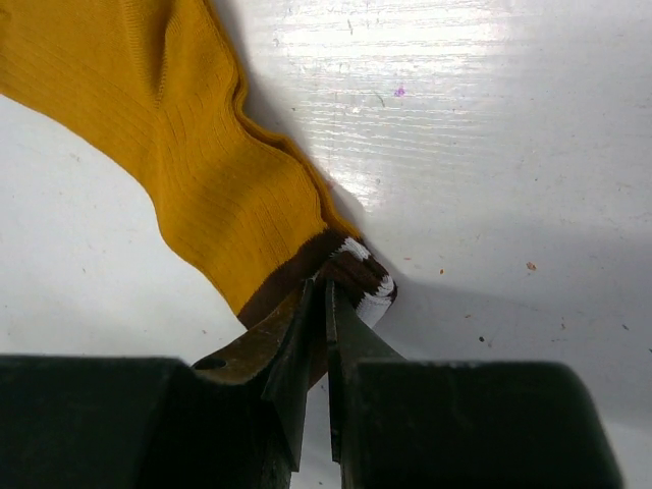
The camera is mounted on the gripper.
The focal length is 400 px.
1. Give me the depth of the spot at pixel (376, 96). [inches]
5.1
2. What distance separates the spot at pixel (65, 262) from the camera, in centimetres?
27.2
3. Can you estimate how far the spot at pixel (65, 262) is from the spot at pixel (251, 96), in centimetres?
20.5
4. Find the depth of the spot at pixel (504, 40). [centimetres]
10.6
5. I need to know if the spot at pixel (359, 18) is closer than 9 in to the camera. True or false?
true
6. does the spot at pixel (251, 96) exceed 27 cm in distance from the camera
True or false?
false
